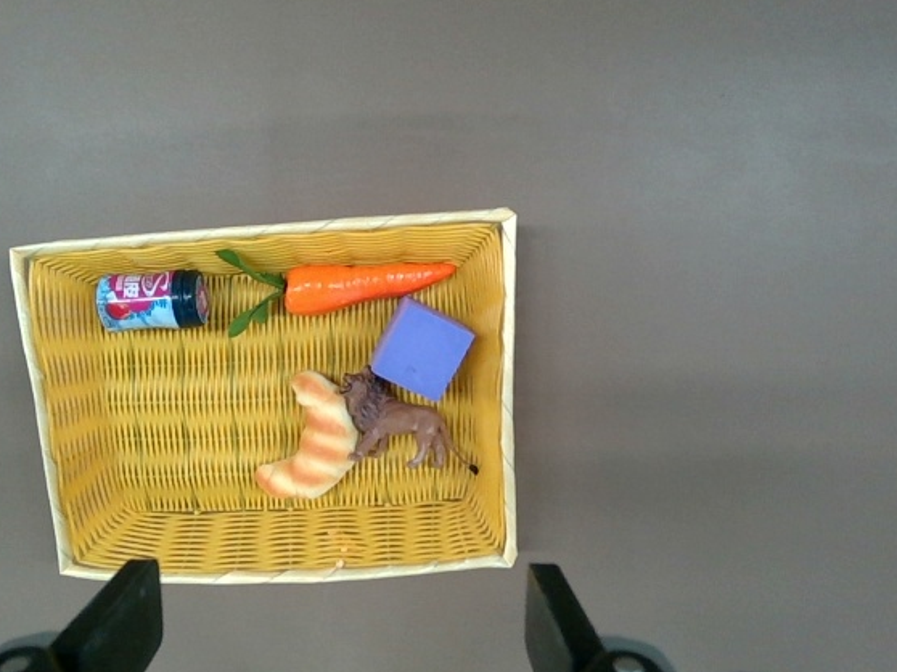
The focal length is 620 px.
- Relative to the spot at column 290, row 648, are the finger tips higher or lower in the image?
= higher
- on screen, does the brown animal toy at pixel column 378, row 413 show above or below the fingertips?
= above
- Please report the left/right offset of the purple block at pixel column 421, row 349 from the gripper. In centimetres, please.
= 3.7 right
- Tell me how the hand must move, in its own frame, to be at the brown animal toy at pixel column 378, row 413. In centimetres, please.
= 0.3 right / 3.4 down / 35.7 forward
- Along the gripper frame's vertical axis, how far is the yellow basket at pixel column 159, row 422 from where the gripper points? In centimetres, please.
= 5.0 down
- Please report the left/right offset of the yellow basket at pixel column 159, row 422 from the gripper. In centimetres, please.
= 19.4 left
